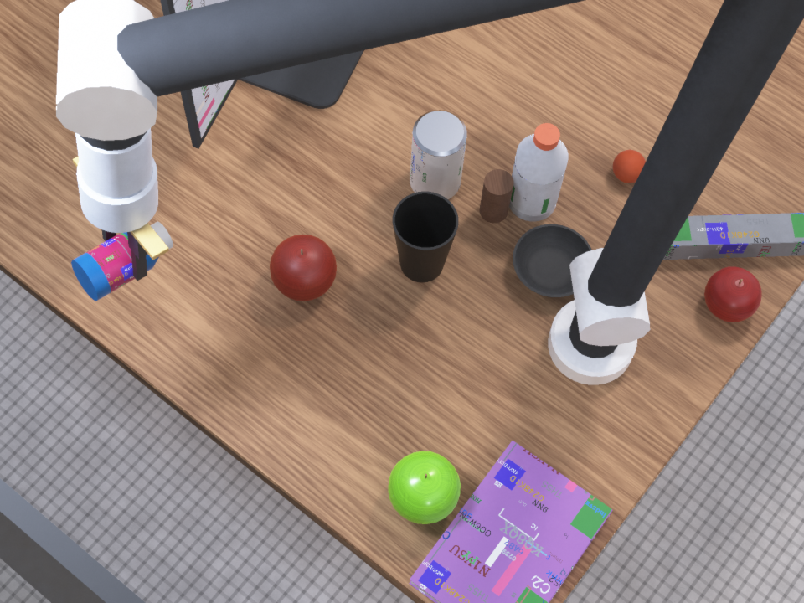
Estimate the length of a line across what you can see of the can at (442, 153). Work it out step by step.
Physical span ≈ 6.4 cm
Edges: (411, 150), (463, 156)
Span in pixels = √((463 − 411)² + (156 − 150)²) = 52 px
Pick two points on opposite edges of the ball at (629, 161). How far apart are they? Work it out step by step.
Physical span ≈ 4.1 cm
Edges: (620, 180), (634, 151)
Span in pixels = √((634 − 620)² + (180 − 151)²) = 32 px
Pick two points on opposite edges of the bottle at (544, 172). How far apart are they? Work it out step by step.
Physical span ≈ 6.1 cm
Edges: (514, 166), (563, 177)
Span in pixels = √((563 − 514)² + (177 − 166)²) = 50 px
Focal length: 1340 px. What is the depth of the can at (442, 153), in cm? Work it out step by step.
Depth = focal length × physical span / span in pixels = 1340 × 6.4 / 52 = 164.9 cm
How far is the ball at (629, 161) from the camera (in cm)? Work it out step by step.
Depth = focal length × physical span / span in pixels = 1340 × 4.1 / 32 = 171.7 cm
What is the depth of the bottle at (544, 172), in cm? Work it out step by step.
Depth = focal length × physical span / span in pixels = 1340 × 6.1 / 50 = 163.5 cm
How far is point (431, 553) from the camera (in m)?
1.509
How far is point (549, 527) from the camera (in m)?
1.525
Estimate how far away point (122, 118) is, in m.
1.076
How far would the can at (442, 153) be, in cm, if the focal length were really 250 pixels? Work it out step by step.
Depth = focal length × physical span / span in pixels = 250 × 6.4 / 52 = 30.8 cm
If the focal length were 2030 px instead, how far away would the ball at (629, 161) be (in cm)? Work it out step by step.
Depth = focal length × physical span / span in pixels = 2030 × 4.1 / 32 = 260.1 cm
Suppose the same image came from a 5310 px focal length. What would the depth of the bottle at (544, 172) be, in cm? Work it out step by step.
Depth = focal length × physical span / span in pixels = 5310 × 6.1 / 50 = 647.8 cm
